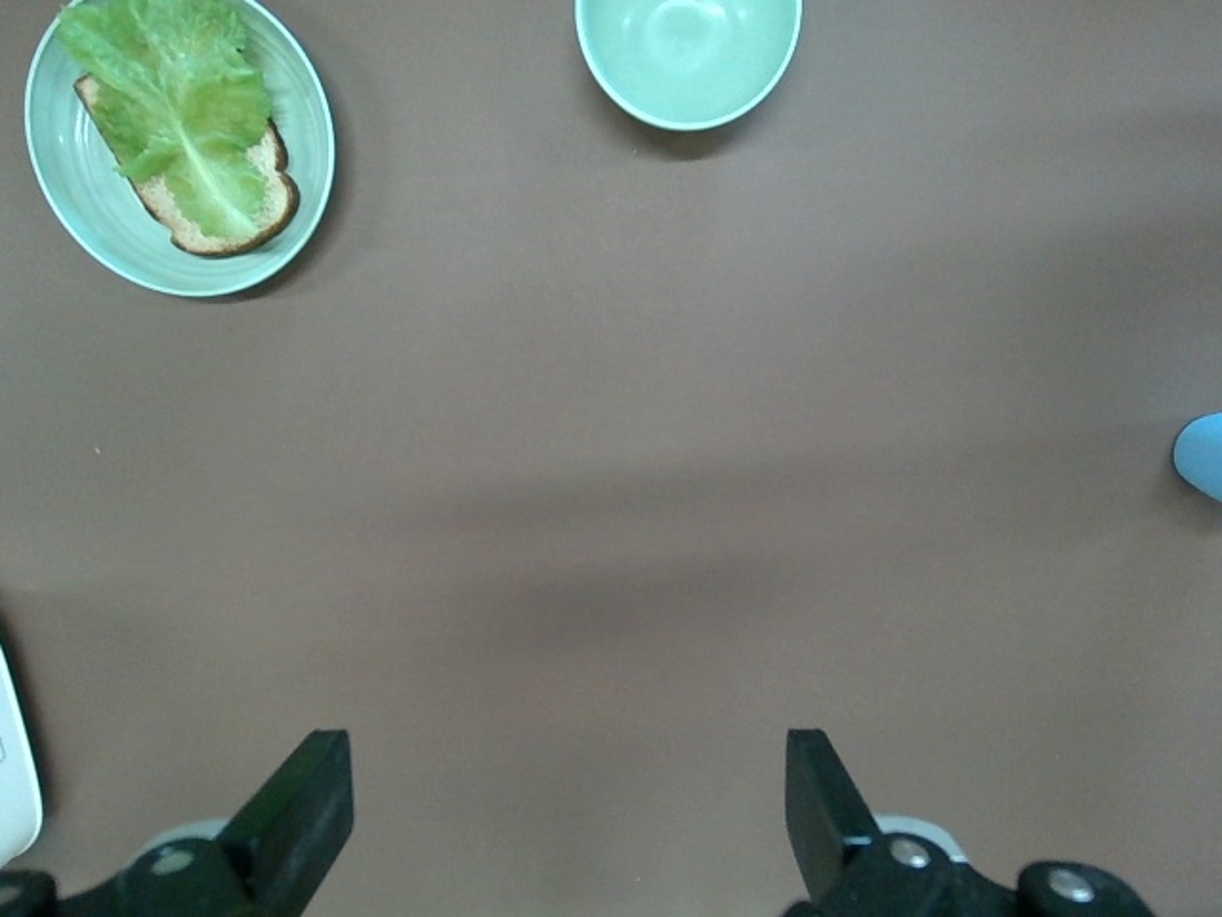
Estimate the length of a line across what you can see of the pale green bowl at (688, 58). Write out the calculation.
True span: about 12.3 cm
Edges: (589, 65), (787, 65)
Span in pixels = 787 - 589 = 198 px
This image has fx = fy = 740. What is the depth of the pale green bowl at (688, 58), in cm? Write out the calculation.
Distance from the camera = focal length * true span / span in pixels = 740 * 12.3 / 198 = 46.0 cm
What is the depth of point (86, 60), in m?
0.47
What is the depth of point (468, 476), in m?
0.55
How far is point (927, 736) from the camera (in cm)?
59.1
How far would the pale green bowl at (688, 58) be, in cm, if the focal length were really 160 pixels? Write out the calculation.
Distance from the camera = focal length * true span / span in pixels = 160 * 12.3 / 198 = 9.9 cm
